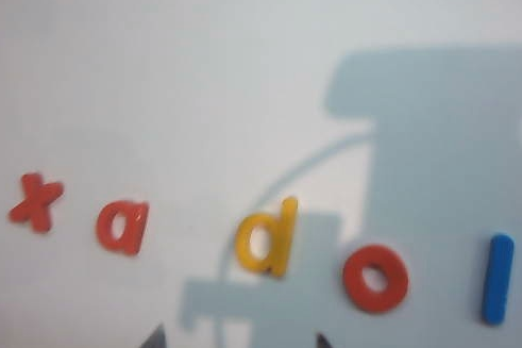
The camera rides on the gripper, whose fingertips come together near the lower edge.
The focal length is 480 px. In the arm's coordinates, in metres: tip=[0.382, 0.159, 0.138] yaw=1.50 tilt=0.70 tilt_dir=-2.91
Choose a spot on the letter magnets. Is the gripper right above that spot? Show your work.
Letter magnets: at (267, 236)
Spot straight below the gripper: (327, 276)
Error right in the picture ≈ -0.025 m
Error up in the picture ≈ 0.015 m
Picture right, in the arm's axes = (cos(yaw), sin(yaw)) = (cos(1.50), sin(1.50)) = (0.071, 0.997)
Picture up, in the arm's axes = (-sin(yaw), cos(yaw)) = (-0.997, 0.071)
Move = error right * picture right + error up * picture up = -0.025 * (0.071, 0.997) + 0.015 * (-0.997, 0.071) = (-0.017, -0.024) m
Goal = tip + move = (0.382, 0.159) + (-0.017, -0.024) = (0.365, 0.135) m
Length of the move = sqrt((-0.017)^2 + (-0.024)^2) = 0.029 m
Lined up (within 0.02 m)? 0.029 >= 0.02, so no
